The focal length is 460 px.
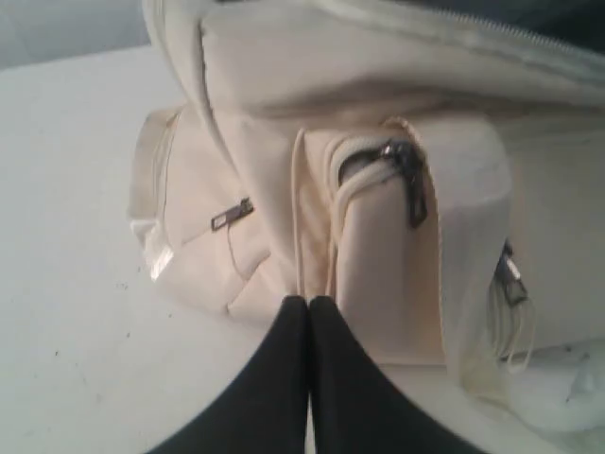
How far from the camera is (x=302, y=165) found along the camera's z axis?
176 millimetres

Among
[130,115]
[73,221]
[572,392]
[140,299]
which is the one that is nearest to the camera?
[572,392]

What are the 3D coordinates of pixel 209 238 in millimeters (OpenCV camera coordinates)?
(-53, 19, 268)

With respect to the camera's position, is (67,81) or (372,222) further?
(67,81)

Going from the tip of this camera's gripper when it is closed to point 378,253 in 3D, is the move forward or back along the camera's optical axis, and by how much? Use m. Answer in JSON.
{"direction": "forward", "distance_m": 0.052}

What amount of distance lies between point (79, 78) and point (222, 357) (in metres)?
0.47

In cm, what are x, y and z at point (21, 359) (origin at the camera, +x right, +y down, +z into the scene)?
(-16.8, 9.2, 28.3)

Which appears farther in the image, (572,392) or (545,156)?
(572,392)

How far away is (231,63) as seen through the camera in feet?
0.56

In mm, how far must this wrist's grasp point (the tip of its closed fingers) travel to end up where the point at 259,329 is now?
175

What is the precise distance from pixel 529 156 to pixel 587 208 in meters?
0.04

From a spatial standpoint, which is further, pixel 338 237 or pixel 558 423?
pixel 558 423

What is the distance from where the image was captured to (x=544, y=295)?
0.690ft

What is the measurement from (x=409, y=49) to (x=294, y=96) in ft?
0.14

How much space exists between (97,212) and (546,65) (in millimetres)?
340

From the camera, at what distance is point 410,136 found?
0.553ft

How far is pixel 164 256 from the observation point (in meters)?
0.29

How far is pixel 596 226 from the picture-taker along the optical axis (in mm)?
213

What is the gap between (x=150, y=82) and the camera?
57.1 centimetres

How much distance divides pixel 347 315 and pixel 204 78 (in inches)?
4.20

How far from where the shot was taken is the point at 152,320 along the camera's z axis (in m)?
0.30

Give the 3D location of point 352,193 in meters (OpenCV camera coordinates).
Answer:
(0.018, -0.004, 0.162)

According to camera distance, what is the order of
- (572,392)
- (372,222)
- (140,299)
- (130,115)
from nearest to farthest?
(372,222), (572,392), (140,299), (130,115)

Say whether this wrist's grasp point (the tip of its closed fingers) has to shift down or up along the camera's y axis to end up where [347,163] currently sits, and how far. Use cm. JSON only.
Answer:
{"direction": "up", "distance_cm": 4.7}

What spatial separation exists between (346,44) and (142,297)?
8.83 inches

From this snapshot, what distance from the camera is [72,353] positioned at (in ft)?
0.93

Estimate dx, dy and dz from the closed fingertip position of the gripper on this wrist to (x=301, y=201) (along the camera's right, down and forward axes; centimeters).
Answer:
(-0.2, -3.4, 6.3)
